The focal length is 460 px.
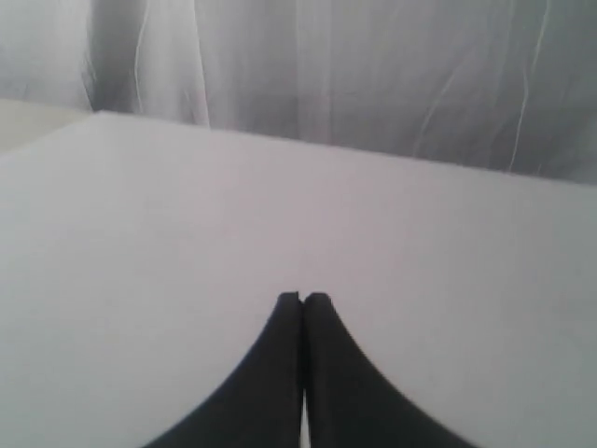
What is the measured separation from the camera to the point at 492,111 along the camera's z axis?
729 millimetres

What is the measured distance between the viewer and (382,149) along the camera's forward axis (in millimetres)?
807

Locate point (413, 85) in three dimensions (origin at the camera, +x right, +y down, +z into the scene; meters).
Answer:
(0.186, -0.189, 0.738)

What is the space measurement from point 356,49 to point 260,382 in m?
0.71

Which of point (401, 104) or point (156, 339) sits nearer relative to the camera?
point (156, 339)

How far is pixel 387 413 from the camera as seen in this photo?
6.7cm

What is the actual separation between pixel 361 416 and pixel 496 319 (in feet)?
1.26

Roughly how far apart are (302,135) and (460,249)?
0.40 meters

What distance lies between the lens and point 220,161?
0.70 meters

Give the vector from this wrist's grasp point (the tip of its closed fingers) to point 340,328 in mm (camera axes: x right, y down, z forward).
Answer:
(7, -6, -26)

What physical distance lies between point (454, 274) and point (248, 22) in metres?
0.52

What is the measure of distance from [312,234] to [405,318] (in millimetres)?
155

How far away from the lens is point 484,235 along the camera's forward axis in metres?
0.53

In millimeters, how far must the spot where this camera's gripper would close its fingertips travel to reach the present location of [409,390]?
250

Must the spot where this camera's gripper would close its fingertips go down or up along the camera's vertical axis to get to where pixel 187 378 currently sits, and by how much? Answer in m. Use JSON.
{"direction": "down", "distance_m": 0.096}

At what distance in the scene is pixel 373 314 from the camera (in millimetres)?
405

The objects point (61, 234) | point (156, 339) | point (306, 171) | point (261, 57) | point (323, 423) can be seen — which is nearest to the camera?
point (323, 423)

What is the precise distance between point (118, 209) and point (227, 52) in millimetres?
359

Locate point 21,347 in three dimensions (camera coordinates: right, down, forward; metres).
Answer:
(-0.212, 0.111, 0.357)

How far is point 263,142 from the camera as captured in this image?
0.78 m

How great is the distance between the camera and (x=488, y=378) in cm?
34.7

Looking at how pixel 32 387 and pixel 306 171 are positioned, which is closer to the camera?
pixel 32 387

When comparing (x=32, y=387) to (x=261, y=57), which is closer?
(x=32, y=387)

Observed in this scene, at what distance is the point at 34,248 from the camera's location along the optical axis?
47.5cm

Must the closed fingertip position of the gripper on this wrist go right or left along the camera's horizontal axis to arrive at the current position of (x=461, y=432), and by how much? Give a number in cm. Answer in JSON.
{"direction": "right", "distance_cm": 10.6}

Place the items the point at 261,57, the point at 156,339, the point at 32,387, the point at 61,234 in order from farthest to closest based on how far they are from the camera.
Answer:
the point at 261,57
the point at 61,234
the point at 156,339
the point at 32,387

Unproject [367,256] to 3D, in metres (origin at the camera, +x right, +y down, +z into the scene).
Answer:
(0.074, 0.056, 0.486)
